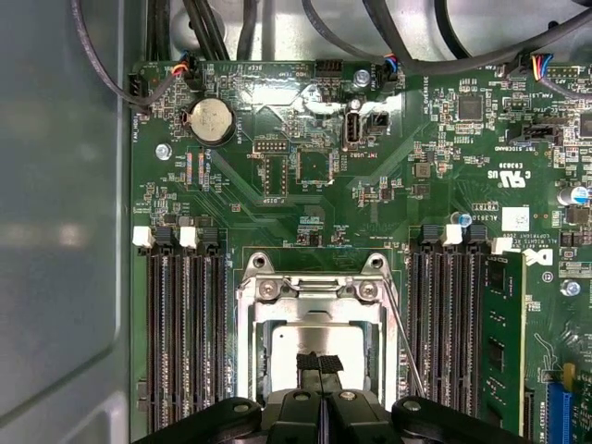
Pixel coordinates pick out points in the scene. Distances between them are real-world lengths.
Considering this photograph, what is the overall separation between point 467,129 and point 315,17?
0.305 feet

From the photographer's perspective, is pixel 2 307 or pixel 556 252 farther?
pixel 556 252

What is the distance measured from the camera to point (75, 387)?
13.8 cm

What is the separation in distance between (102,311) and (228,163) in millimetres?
87

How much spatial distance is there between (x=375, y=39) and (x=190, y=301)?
0.529ft

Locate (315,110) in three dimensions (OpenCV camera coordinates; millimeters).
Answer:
(9, -56, 174)

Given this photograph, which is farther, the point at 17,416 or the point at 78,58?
the point at 78,58

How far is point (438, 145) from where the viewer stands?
0.571 feet

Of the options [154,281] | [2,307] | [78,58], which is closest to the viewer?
[2,307]

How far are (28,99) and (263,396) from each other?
0.151 metres

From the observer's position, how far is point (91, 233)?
5.85 inches

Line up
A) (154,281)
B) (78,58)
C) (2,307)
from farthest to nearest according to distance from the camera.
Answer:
(154,281), (78,58), (2,307)

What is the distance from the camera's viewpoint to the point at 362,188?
17.4 centimetres

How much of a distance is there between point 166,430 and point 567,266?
185 millimetres

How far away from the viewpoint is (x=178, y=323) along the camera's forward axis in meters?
0.173

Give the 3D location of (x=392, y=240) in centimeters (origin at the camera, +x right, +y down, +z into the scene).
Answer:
(4.6, 0.7, 17.4)

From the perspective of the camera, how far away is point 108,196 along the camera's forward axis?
162 mm

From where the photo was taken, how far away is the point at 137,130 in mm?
176

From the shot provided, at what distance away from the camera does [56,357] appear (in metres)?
0.127

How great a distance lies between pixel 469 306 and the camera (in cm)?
17.0

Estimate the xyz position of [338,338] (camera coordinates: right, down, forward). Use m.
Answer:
(0.019, 0.051, 0.167)

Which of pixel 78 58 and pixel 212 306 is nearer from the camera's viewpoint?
pixel 78 58

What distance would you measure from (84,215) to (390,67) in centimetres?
14.1
